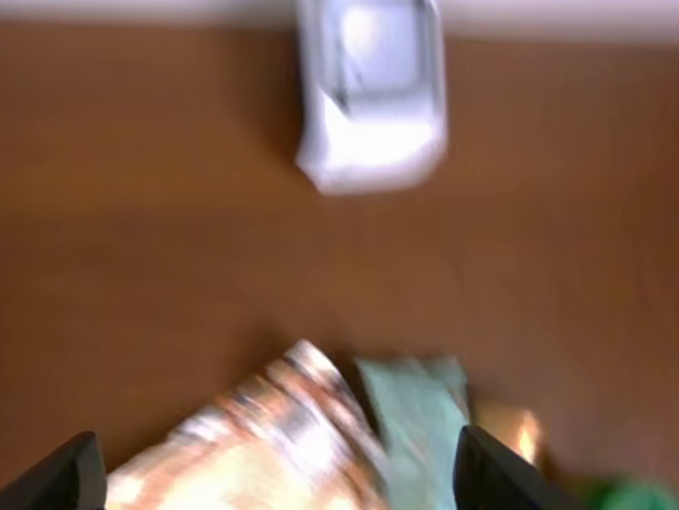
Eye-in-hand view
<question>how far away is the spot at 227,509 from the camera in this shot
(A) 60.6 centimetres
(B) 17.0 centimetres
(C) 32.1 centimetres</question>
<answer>C</answer>
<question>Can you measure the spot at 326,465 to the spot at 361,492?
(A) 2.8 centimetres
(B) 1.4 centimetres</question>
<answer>A</answer>
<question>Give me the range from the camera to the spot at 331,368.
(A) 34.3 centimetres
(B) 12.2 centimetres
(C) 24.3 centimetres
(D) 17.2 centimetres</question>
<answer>A</answer>
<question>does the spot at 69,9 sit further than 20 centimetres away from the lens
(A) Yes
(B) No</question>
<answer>A</answer>
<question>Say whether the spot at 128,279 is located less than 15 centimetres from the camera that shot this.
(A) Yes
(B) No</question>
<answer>B</answer>
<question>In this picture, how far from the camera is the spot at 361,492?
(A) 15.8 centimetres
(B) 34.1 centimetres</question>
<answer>B</answer>
